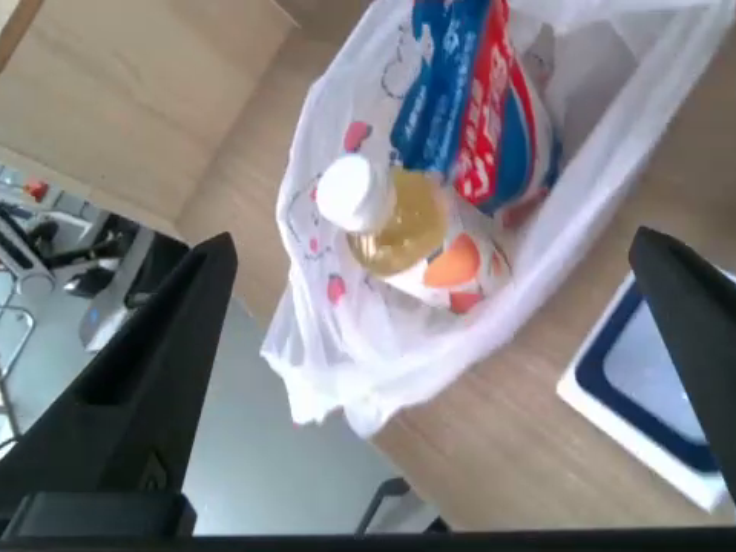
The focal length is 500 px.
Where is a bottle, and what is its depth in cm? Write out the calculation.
Position in the image: (419, 243)
Endpoints: (384, 279), (438, 186)
Size in pixels = √((438 - 384)² + (279 - 186)²) = 108 px
Actual size ≈ 6.7 cm
Distance from the camera = focal length · actual size / size in pixels = 500 · 6.7 / 108 = 31.0 cm
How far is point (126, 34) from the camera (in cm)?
55.2
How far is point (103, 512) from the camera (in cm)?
6.1
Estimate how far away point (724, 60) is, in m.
0.334
